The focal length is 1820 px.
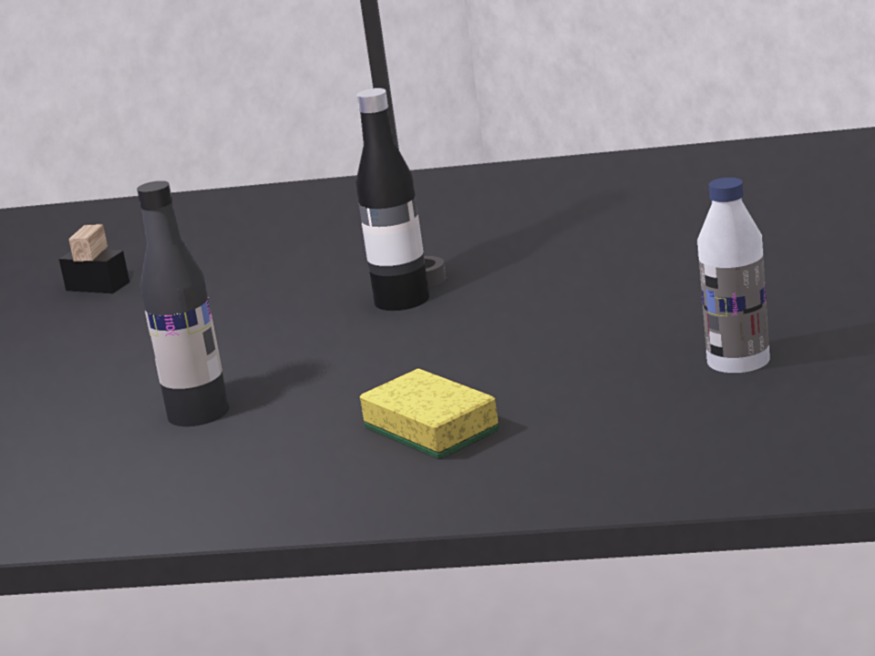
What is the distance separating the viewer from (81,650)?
3.097 metres

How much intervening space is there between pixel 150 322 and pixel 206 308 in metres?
0.053

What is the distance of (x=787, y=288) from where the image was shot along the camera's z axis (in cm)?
184.4

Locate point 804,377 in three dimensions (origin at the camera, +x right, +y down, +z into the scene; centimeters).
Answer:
(33.3, 4.5, 164.7)

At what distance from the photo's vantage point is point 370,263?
1922 millimetres

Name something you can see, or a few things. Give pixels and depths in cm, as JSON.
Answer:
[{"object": "bottle", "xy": [179, 316], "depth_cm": 168.0}, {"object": "block", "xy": [87, 242], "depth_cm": 207.3}]

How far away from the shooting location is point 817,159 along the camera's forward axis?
2201mm

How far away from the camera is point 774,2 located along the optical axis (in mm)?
4071

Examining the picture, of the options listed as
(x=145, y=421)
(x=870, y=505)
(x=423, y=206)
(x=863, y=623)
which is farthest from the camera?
(x=863, y=623)

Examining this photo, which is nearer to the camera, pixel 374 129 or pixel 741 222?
pixel 741 222

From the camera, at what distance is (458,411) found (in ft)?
5.243

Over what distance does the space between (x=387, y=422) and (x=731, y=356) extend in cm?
32.2

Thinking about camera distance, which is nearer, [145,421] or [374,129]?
[145,421]

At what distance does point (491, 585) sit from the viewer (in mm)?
3118

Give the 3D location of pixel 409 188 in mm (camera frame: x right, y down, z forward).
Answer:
(-29, -146, 1890)

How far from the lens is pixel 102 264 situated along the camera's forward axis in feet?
6.816

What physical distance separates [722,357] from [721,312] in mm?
46

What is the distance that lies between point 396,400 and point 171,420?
0.237 meters
